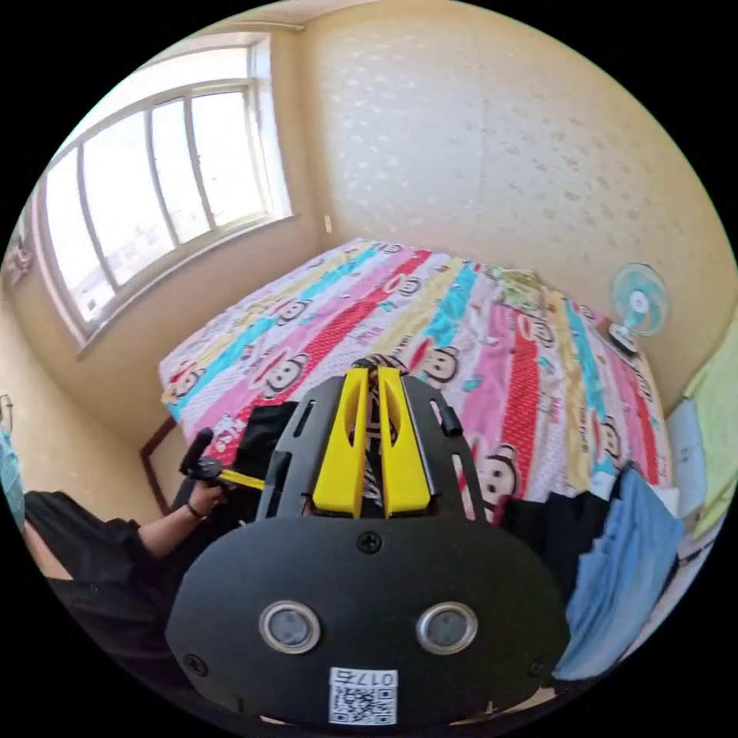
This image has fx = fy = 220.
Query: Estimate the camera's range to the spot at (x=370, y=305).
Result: 34.0 in.
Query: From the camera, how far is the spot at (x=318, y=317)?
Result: 33.2 in.
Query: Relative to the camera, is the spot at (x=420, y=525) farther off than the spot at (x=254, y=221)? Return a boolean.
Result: False
